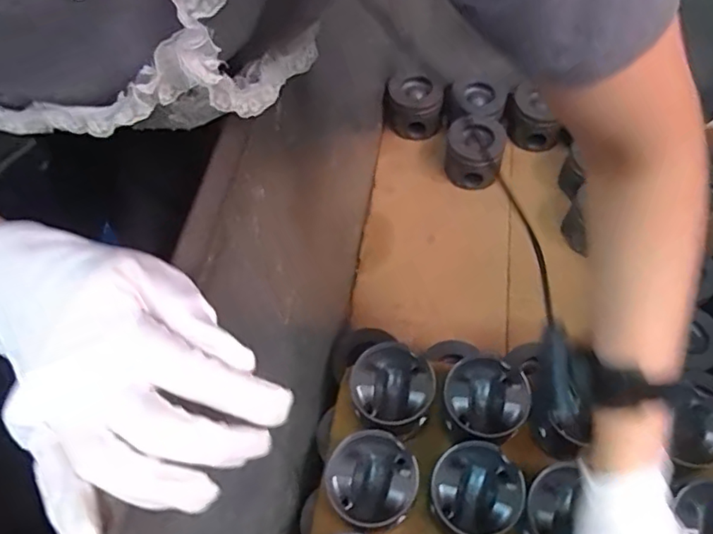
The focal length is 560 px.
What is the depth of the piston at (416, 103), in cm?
90.7
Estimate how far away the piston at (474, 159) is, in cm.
86.7
